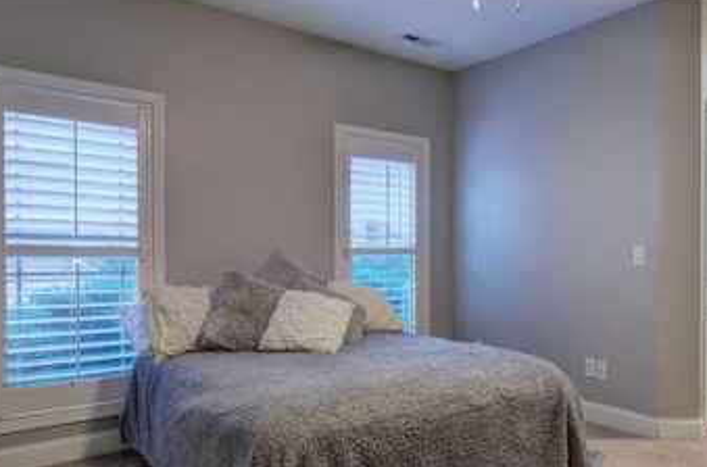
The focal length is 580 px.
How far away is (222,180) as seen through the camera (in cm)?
397

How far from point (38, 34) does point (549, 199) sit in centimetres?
315

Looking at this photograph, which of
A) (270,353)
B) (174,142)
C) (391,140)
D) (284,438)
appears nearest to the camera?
(284,438)

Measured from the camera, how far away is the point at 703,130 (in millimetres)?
3197

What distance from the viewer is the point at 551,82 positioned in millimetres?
4022

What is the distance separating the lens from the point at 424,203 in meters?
4.76

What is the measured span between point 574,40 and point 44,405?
3.87 meters

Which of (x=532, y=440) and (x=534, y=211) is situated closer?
(x=532, y=440)

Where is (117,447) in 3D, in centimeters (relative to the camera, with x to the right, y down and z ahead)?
(-129, 123, 360)

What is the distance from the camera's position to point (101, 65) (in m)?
3.66

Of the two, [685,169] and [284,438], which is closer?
[284,438]

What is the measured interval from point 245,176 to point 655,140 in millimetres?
2628

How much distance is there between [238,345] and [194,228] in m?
0.95

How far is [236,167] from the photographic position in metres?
4.03

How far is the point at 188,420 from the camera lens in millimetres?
2426

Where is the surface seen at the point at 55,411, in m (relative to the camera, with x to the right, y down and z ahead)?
(-1.54, 0.97, 3.46)

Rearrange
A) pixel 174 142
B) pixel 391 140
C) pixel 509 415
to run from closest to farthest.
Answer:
1. pixel 509 415
2. pixel 174 142
3. pixel 391 140

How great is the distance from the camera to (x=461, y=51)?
176 inches

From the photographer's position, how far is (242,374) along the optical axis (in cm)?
262

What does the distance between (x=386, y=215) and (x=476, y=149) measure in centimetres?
92

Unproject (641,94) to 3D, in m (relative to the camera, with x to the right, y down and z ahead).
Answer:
(1.79, -0.87, 3.37)

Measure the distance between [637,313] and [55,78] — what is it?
3.55m
